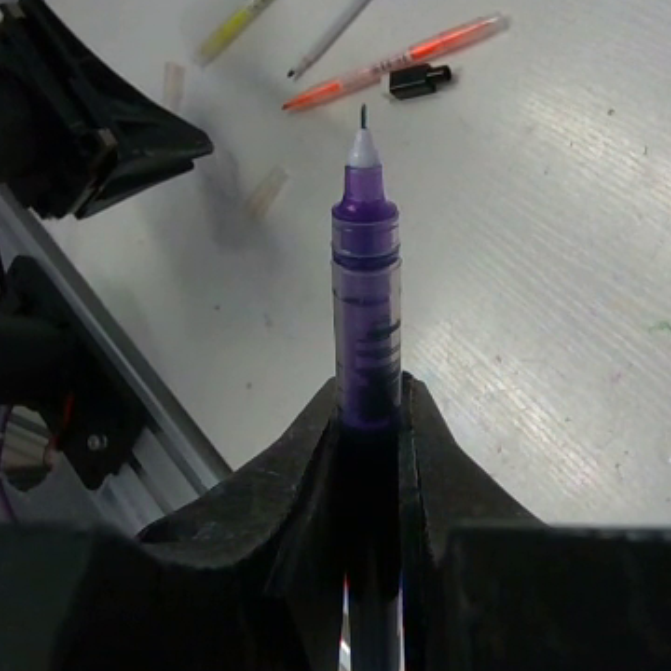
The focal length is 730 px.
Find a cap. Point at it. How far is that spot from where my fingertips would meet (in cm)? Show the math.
Where the fingertips would meet: at (376, 395), depth ≈ 14.9 cm
Cap: at (414, 82), depth ≈ 38.8 cm
Ahead = object depth − fingertip depth = 38.8 − 14.9 = 23.9 cm
Right of the fingertips ≈ 1.2 cm
Down from the fingertips ≈ -13.6 cm
Straight-line distance = √(ahead² + right² + down²) = √(23.9² + 1.2² + (-13.6)²) = 27.5 cm
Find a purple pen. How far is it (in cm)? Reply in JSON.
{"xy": [364, 243], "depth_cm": 9.7}
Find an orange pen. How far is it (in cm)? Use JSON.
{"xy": [481, 28], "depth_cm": 37.9}
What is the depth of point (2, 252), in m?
0.596
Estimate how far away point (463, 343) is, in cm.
36.4
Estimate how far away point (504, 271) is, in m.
0.357
